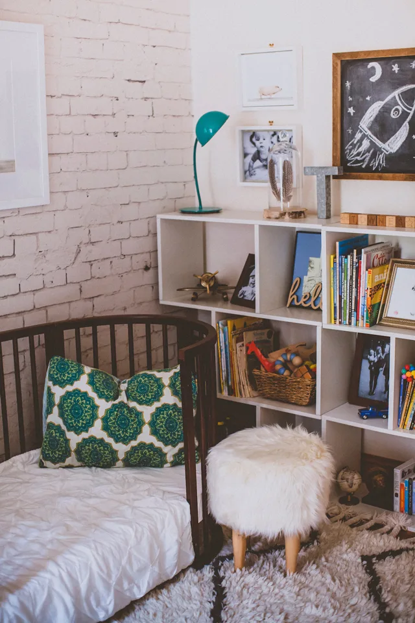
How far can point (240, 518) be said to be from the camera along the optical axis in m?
2.12

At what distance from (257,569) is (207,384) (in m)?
0.59

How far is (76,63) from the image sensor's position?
2666 millimetres

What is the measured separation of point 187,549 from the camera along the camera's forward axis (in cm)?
223

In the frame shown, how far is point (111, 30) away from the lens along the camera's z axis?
2781 mm

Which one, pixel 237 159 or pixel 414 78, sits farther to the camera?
pixel 237 159

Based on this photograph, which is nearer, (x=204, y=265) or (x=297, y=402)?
(x=297, y=402)

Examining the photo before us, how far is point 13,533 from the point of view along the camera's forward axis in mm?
2021

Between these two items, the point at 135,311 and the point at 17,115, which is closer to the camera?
the point at 17,115

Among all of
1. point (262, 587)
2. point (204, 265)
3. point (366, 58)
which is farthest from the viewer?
point (204, 265)

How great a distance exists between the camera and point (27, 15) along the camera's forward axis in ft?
8.12

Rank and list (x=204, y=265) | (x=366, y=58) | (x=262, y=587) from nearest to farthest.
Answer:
(x=262, y=587) → (x=366, y=58) → (x=204, y=265)

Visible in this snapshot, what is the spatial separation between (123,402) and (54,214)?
733 millimetres

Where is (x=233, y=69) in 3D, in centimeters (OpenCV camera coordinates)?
(10, -97, 298)

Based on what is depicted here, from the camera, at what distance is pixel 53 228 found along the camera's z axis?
8.69 feet

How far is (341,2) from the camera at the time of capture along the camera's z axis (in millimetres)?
2643

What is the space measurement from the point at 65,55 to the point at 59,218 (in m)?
0.57

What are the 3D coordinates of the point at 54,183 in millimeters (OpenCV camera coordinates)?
(-544, -452, 2635)

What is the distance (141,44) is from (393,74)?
99 cm

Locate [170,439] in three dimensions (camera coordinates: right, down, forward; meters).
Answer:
(-0.12, 0.41, 2.40)

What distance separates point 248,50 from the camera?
9.50 feet

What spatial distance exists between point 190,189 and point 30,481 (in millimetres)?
1457

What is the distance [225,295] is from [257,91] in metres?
0.81
